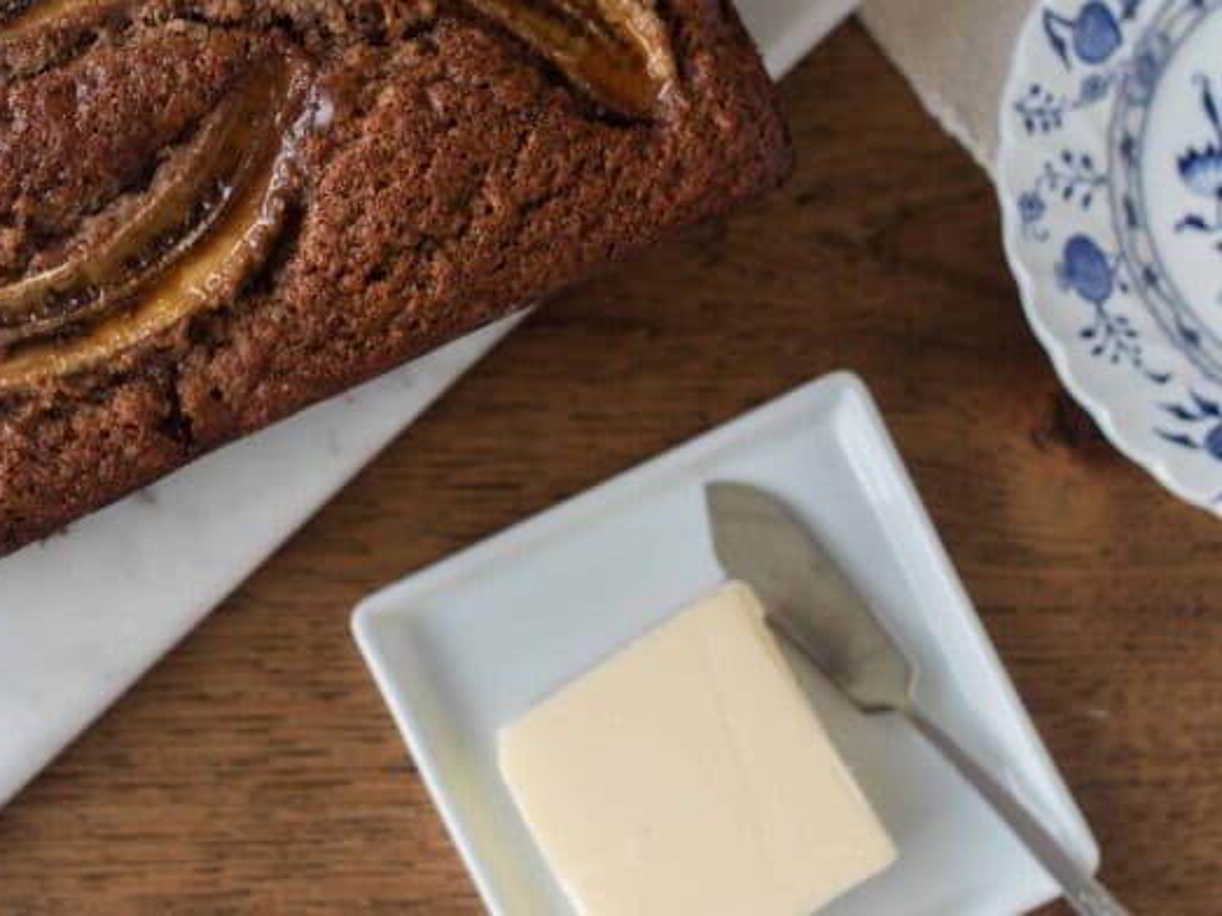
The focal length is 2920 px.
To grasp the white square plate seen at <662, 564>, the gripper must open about 12.0 cm.
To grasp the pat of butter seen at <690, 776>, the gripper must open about 7.2 cm.
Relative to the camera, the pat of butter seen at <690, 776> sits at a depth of 62.8 cm.
